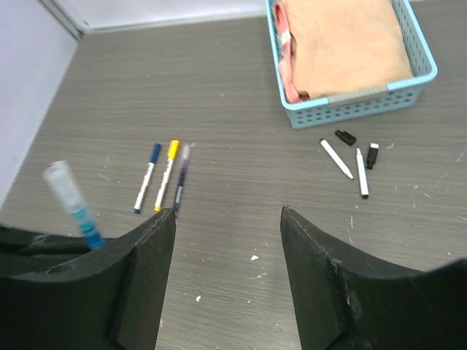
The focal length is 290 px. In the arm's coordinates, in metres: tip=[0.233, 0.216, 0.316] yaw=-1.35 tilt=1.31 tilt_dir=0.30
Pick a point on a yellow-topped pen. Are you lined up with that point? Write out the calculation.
Yellow-topped pen: pixel (172, 151)
Spot straight below the gripper: (288, 273)
Offset right in the image: about -0.194 m
Offset up in the image: about 0.225 m
Image right, in the arm's axes = (cos(yaw), sin(yaw)) = (cos(-1.35), sin(-1.35)) = (0.219, -0.976)
Image up, in the arm's axes = (-sin(yaw), cos(yaw)) = (0.976, 0.219)
Move = offset right * image right + offset up * image up = -0.194 * (0.219, -0.976) + 0.225 * (0.976, 0.219) = (0.177, 0.239) m
Goal = tip + move = (0.233, 0.216) + (0.177, 0.239) = (0.410, 0.455) m
Distance to move = sqrt(0.177^2 + 0.239^2) = 0.297 m
Lined up (within 0.02 m)? 0.297 >= 0.02, so no
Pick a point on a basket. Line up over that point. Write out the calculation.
Basket: pixel (398, 95)
Spot straight below the gripper: (288, 273)
Offset right in the image: about 0.186 m
Offset up in the image: about 0.237 m
Image right, in the arm's axes = (cos(yaw), sin(yaw)) = (cos(-1.35), sin(-1.35)) = (0.219, -0.976)
Image up, in the arm's axes = (-sin(yaw), cos(yaw)) = (0.976, 0.219)
Move = offset right * image right + offset up * image up = 0.186 * (0.219, -0.976) + 0.237 * (0.976, 0.219) = (0.272, -0.130) m
Goal = tip + move = (0.233, 0.216) + (0.272, -0.130) = (0.505, 0.086) m
Distance to move = sqrt(0.272^2 + (-0.130)^2) = 0.301 m
Lined up to begin with (within 0.02 m)? 0.301 >= 0.02, so no
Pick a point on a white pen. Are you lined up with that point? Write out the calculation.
White pen: pixel (325, 144)
Spot straight below the gripper: (288, 273)
Offset right in the image: about 0.078 m
Offset up in the image: about 0.197 m
Image right, in the arm's axes = (cos(yaw), sin(yaw)) = (cos(-1.35), sin(-1.35)) = (0.219, -0.976)
Image up, in the arm's axes = (-sin(yaw), cos(yaw)) = (0.976, 0.219)
Move = offset right * image right + offset up * image up = 0.078 * (0.219, -0.976) + 0.197 * (0.976, 0.219) = (0.209, -0.033) m
Goal = tip + move = (0.233, 0.216) + (0.209, -0.033) = (0.442, 0.183) m
Distance to move = sqrt(0.209^2 + (-0.033)^2) = 0.212 m
Lined up (within 0.02 m)? 0.212 >= 0.02, so no
